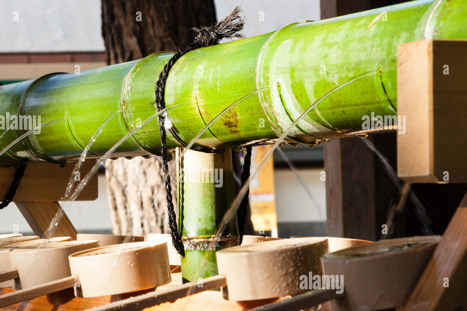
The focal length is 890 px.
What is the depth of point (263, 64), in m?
0.774
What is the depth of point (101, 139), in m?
0.942
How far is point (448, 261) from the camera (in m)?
0.643
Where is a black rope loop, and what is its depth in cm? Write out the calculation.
Pixel: (199, 41)
Edge pixels: (173, 245), (237, 7)
Span in pixels = √((237 - 173)² + (245 - 7)²) = 246 px
Physical span ≈ 24.0 cm
Depth = focal length · physical span / span in pixels = 890 · 24.0 / 246 = 86.8 cm
